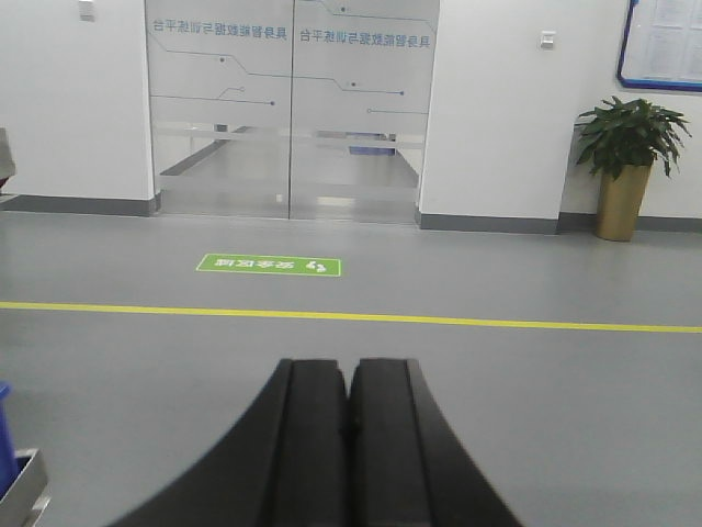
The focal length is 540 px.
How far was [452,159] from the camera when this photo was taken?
362.9 cm

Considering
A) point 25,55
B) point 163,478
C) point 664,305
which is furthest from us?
point 25,55

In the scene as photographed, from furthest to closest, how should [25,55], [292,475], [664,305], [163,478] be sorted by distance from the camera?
[25,55], [664,305], [163,478], [292,475]

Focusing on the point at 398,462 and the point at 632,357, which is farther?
the point at 632,357

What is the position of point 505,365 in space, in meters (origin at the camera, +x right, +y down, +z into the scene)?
(0.604, 0.463, 2.004)

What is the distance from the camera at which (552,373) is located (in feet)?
6.46

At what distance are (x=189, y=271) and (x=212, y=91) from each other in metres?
1.37

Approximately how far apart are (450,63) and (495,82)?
31.9 centimetres

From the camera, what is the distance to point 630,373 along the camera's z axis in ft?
6.56

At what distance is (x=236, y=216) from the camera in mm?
3750

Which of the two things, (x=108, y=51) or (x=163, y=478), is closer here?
(x=163, y=478)

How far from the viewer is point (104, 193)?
3613 millimetres

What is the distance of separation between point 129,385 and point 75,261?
1302 millimetres

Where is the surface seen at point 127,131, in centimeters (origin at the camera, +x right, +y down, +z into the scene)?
(-137.0, -69.5, 350.5)

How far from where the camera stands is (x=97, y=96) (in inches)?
135.56

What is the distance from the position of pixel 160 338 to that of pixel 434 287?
1.32 meters

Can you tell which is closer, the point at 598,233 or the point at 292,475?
the point at 292,475

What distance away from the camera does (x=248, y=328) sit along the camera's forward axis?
216.6cm

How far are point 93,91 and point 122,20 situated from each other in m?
0.48

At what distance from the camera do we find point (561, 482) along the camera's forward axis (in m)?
1.43

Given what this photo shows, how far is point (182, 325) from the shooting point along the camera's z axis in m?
2.17

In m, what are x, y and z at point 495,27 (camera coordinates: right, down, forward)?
(0.961, -1.315, 3.400)

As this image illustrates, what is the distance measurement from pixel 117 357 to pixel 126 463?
572 millimetres
